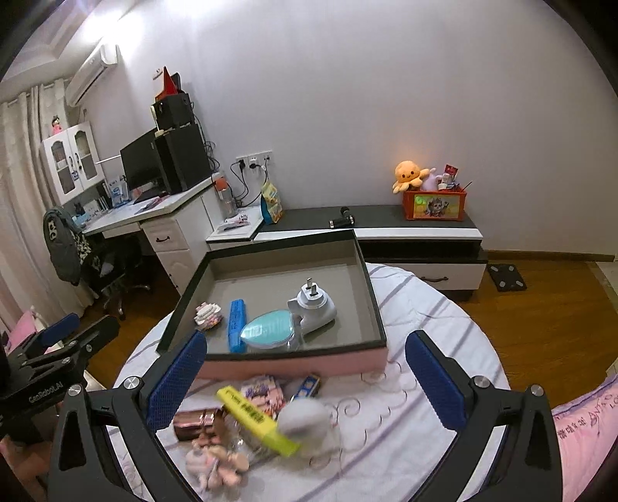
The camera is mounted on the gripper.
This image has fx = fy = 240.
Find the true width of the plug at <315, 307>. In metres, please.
0.049m

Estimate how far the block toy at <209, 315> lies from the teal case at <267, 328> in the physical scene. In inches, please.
4.3in

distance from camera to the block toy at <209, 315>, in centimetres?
33.3cm

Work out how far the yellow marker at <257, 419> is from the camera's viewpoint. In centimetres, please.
19.2cm

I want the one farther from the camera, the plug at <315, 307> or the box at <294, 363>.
the plug

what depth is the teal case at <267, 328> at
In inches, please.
11.2in

